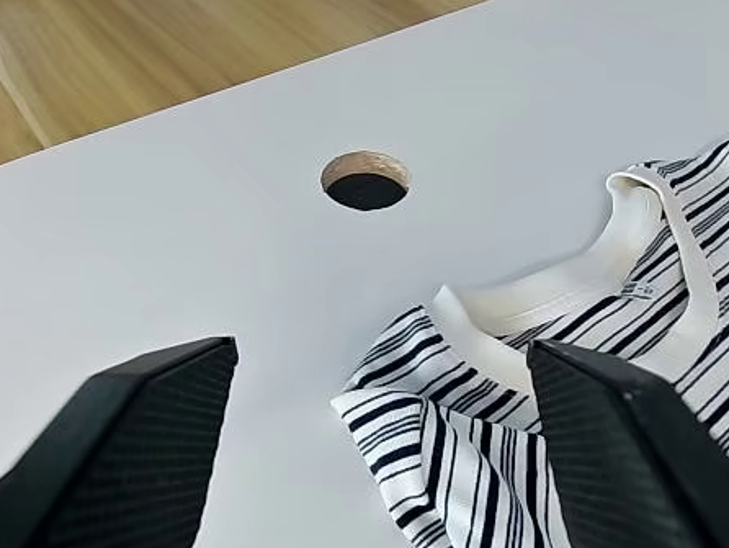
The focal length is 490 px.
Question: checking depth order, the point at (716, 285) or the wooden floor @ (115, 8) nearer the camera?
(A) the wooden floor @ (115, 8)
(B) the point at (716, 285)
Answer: (B)

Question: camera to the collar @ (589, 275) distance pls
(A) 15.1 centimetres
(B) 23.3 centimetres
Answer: (B)

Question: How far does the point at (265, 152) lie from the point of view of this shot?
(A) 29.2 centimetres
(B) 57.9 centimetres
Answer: (A)

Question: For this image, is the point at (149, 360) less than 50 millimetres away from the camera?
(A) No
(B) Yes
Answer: (A)

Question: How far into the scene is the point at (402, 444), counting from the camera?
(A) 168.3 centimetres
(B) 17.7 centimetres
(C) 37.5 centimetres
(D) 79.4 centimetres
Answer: (B)

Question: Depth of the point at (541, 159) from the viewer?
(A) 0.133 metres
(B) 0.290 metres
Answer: (B)

